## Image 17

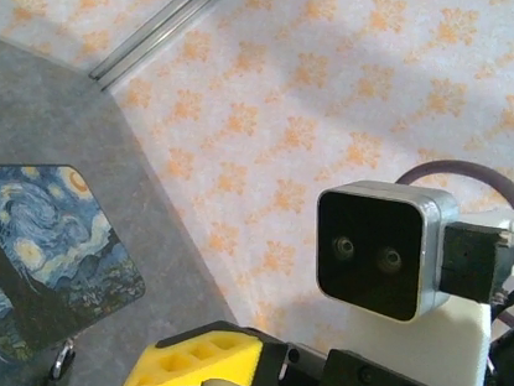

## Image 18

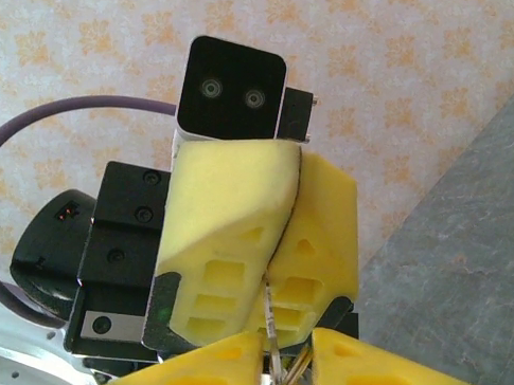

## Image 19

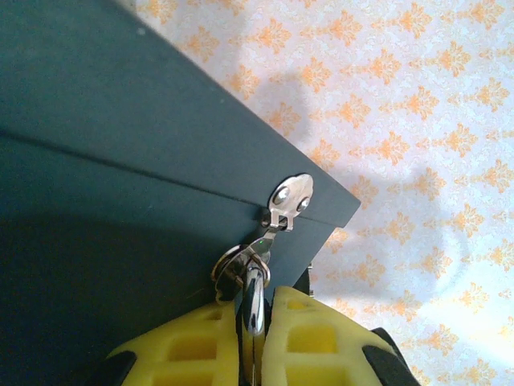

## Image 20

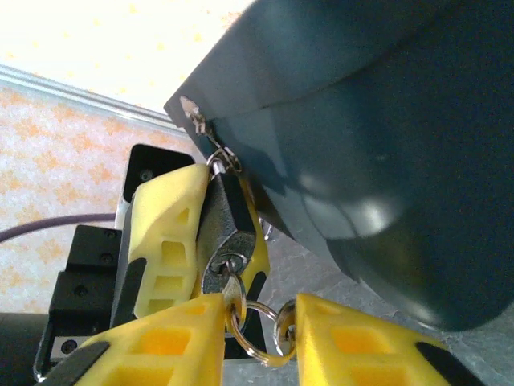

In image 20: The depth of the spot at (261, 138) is 81 mm.
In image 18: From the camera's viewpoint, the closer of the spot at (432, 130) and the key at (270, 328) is the key at (270, 328).
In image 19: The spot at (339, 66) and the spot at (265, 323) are 553 mm apart.
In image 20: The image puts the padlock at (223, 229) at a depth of 95 mm.
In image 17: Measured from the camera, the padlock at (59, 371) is 317 mm away.
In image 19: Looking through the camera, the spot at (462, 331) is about 569 mm away.
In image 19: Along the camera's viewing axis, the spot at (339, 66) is 544 mm out.
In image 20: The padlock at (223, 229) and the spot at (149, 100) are 843 mm apart.
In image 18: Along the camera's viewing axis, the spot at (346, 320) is 149 mm out.
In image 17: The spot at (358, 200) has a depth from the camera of 168 mm.
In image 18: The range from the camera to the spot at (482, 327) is 354 mm.
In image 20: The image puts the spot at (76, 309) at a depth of 137 mm.
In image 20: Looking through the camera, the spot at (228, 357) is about 150 mm away.
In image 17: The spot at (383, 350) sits 176 mm from the camera.
